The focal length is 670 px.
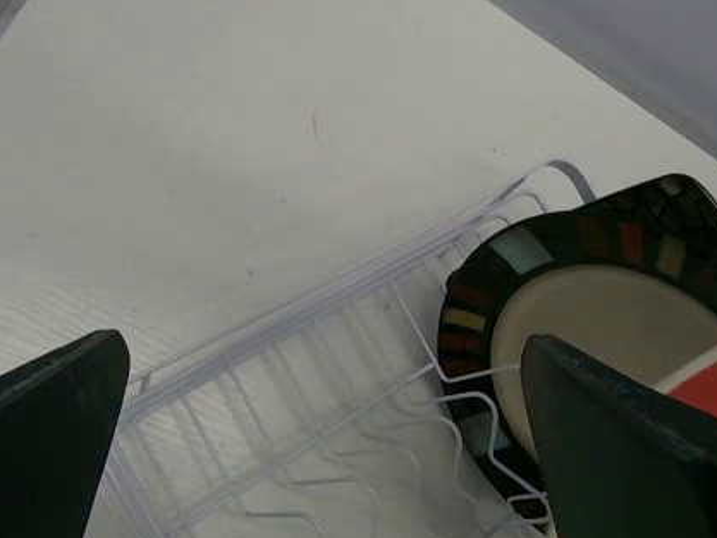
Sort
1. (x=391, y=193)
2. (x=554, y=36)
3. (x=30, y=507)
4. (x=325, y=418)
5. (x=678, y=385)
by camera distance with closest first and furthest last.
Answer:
1. (x=30, y=507)
2. (x=678, y=385)
3. (x=325, y=418)
4. (x=391, y=193)
5. (x=554, y=36)

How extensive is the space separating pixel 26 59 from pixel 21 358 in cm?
17.6

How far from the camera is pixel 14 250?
0.363m

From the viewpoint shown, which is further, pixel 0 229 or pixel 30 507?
pixel 0 229

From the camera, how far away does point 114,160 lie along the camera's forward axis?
397 millimetres

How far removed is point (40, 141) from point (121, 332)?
120 mm

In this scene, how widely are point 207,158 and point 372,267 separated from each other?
12.8 cm

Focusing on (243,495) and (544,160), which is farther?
(544,160)

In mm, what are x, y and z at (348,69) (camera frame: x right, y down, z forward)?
(-7, -143, 482)

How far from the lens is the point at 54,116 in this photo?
1.277ft

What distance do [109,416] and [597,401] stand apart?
0.315ft

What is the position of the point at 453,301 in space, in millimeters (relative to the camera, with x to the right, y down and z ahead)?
(58, 20, 411)

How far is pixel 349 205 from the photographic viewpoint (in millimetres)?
456

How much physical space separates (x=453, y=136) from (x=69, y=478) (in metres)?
0.430

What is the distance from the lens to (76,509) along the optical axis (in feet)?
0.404

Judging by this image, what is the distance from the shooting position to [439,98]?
510mm

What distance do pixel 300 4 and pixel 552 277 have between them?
26.8cm

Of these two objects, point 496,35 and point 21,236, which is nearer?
point 21,236

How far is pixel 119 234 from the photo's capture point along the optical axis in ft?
1.274

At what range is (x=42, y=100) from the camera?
1.274 feet

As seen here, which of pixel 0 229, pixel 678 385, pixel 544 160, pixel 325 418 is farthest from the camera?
pixel 544 160

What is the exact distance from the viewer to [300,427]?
0.404m

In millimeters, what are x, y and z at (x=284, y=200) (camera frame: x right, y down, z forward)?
(-48, -45, 437)
